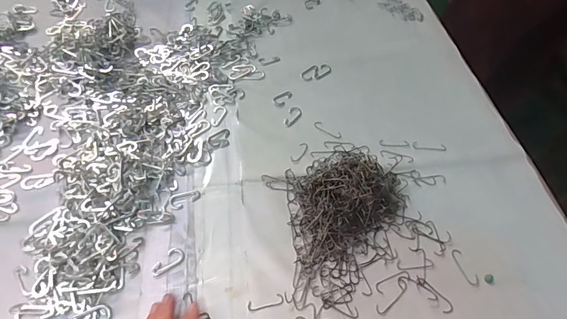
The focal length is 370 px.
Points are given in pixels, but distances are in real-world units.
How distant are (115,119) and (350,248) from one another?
34.7 cm

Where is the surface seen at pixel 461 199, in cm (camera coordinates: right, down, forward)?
(22.5, 5.1, 46.5)

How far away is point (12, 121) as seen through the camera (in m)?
0.487

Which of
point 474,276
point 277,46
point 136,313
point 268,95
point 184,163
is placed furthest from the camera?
point 277,46

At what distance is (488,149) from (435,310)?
24.8 cm

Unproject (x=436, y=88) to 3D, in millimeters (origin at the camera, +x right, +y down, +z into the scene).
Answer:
(230, -107, 553)

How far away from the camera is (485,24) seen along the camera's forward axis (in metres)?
0.930

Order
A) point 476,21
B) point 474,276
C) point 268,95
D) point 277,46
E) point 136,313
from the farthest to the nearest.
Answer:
point 476,21 → point 277,46 → point 268,95 → point 474,276 → point 136,313

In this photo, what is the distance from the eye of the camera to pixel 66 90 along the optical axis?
1.711ft

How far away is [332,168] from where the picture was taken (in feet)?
1.422

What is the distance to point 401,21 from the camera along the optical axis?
67.3 centimetres

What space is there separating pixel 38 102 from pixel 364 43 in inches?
20.18

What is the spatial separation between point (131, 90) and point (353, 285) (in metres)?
0.396

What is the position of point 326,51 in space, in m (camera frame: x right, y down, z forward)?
(0.072, -0.181, 0.618)

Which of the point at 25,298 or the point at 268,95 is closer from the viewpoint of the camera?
the point at 25,298

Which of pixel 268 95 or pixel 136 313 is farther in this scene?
pixel 268 95

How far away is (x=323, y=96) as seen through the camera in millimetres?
555

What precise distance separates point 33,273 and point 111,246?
8.1cm

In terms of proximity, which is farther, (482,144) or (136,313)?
(482,144)

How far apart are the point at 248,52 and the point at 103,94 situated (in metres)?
0.228

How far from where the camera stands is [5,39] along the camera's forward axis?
0.577 m

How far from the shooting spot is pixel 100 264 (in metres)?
0.377

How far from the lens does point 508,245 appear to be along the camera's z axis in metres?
0.429
